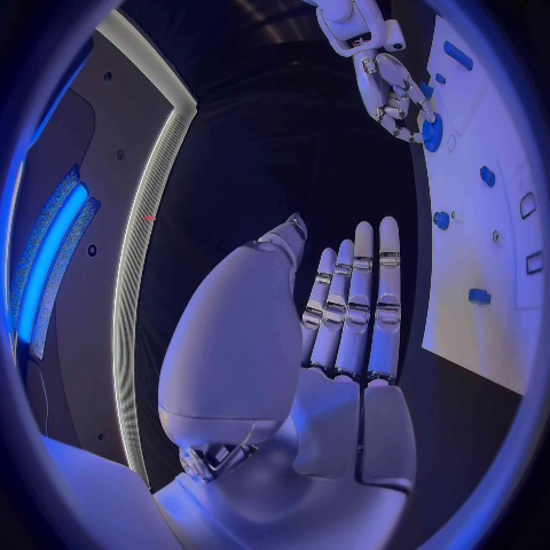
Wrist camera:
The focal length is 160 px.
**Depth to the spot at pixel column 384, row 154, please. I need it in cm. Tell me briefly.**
It's about 50.2 centimetres away.

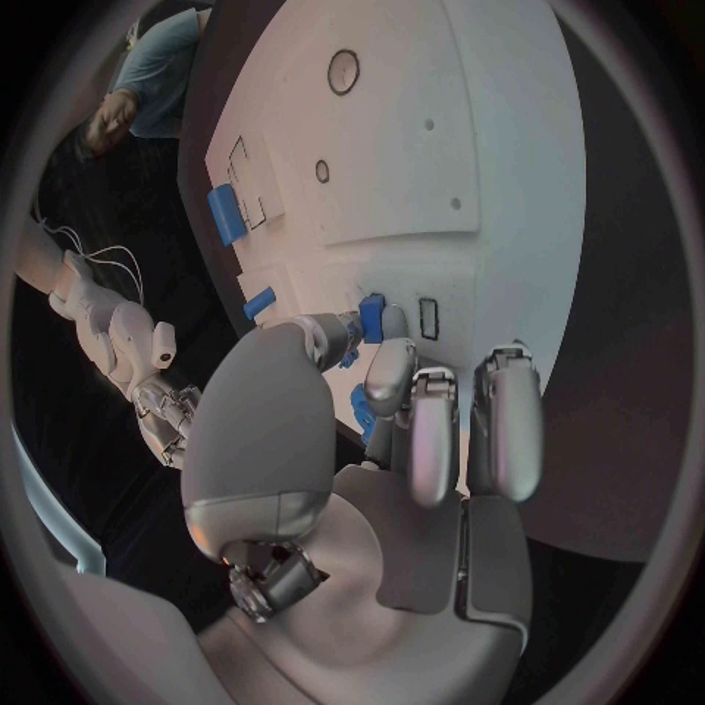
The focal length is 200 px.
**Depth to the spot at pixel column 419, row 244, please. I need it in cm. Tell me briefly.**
It's about 10.2 centimetres away.

